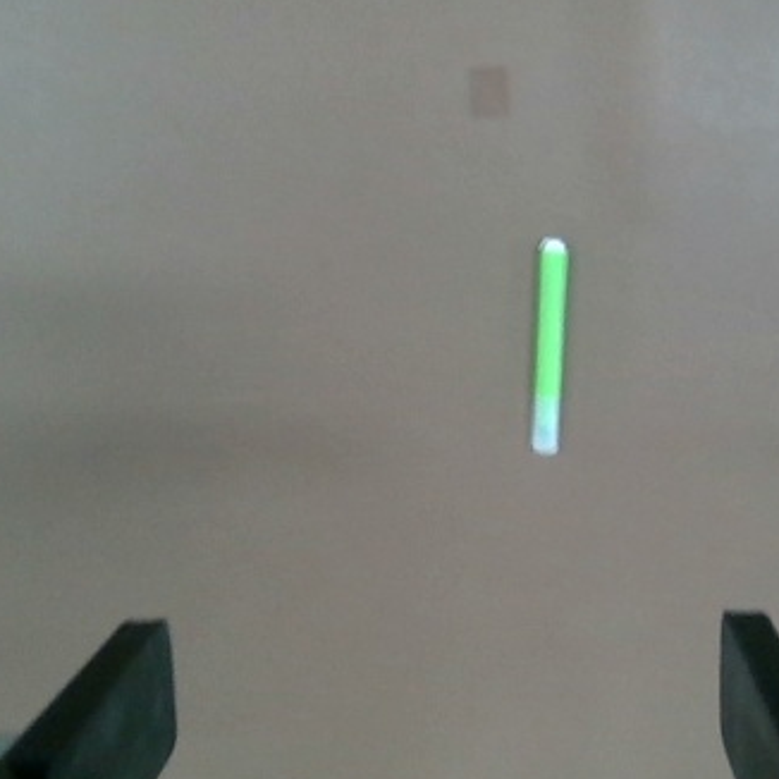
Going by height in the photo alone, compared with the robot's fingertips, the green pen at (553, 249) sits higher.
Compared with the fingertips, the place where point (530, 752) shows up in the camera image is lower.
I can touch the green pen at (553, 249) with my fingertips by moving 3.6 cm right, 4.7 cm up and 41.1 cm forward.
